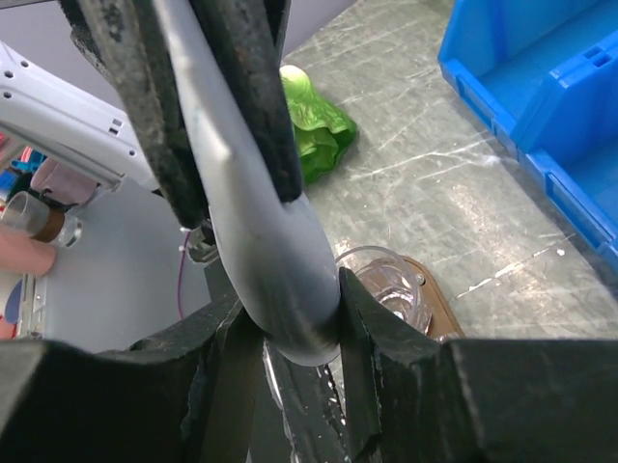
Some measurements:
closest between the surface at (x=277, y=382) and the toothpaste near (x=253, y=207): toothpaste near (x=253, y=207)
estimated depth of the surface at (x=326, y=156) (cm): 48.9
viewer distance to the surface at (x=516, y=286) (cm): 35.3
